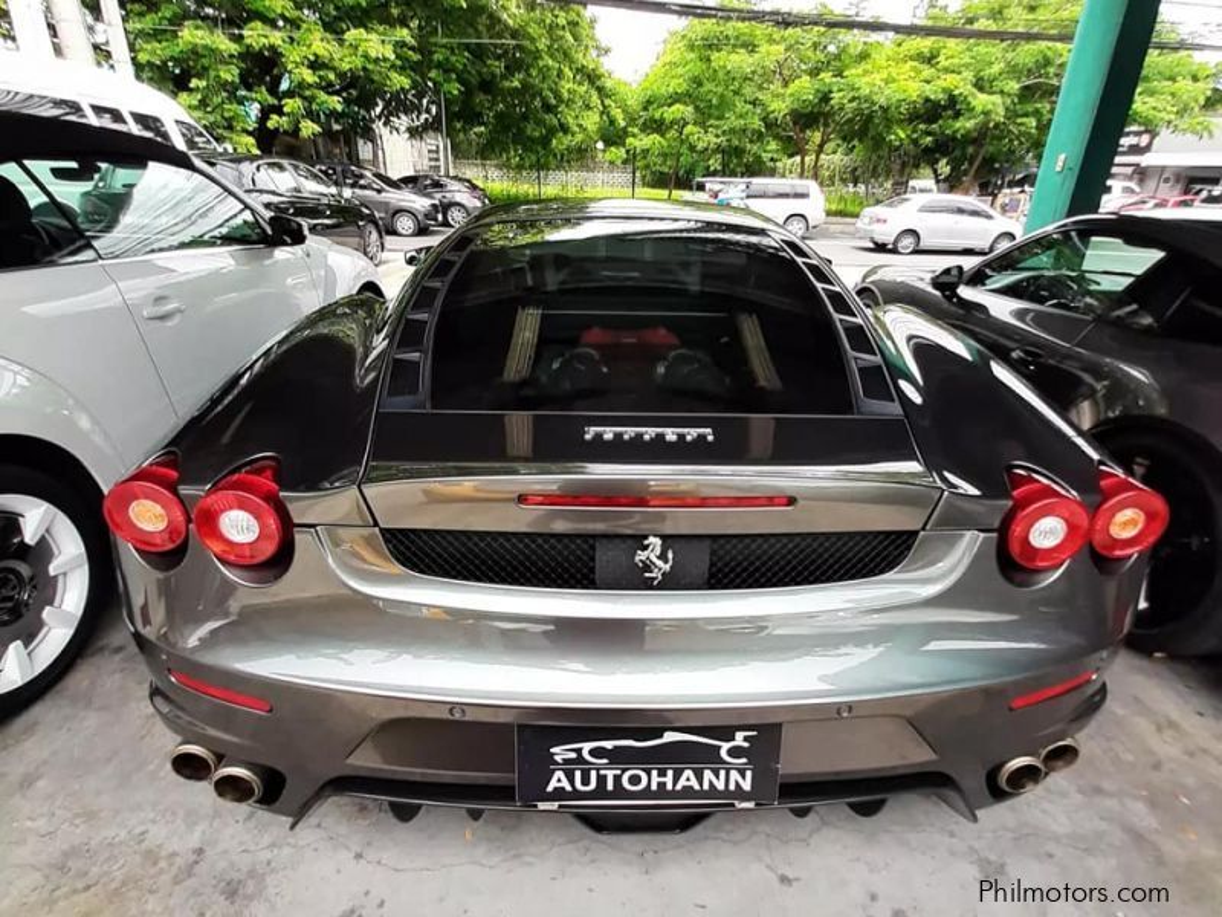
Give the true size of the black mesh grille along its longest axis. A rough figure will do. Tell me briefly. Looks like 0.9 m.
Is the width of the round taillight lens at (x=243, y=520) above 0.3 m? (yes/no) no
I want to know how far the red taillight lens at (x=649, y=500) is from the camera. A rough figure will do. Tell me briefly. Estimated at 1.4 m.
the depth at the black license plate? A rough figure will do. Tell me briefly. Roughly 1.5 m from the viewpoint.
how long is the black license plate
A rough figure will do. Tell me briefly. 0.5 m.
